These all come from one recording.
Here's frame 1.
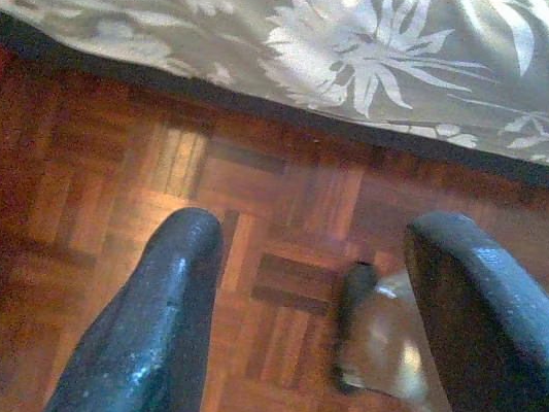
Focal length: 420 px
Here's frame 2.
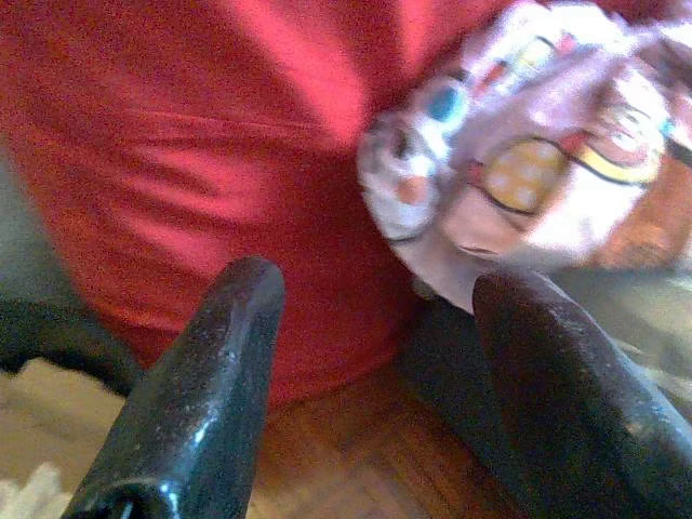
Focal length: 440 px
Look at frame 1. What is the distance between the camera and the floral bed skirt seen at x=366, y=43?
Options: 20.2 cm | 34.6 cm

34.6 cm

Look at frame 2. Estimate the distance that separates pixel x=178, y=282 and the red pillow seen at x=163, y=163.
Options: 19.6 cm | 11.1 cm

11.1 cm

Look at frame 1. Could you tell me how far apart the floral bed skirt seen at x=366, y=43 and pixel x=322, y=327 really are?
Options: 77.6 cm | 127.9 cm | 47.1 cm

47.1 cm

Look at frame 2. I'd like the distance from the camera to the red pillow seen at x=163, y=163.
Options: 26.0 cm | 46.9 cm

26.0 cm

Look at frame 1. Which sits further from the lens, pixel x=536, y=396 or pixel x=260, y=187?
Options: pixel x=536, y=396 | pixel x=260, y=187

pixel x=260, y=187

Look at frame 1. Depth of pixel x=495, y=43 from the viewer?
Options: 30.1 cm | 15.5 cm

30.1 cm

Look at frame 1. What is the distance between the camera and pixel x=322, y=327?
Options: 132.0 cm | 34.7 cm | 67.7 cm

67.7 cm

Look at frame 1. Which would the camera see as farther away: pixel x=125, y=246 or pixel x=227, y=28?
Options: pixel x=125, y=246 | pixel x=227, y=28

pixel x=125, y=246

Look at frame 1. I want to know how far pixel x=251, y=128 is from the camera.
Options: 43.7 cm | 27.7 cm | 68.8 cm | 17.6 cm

68.8 cm

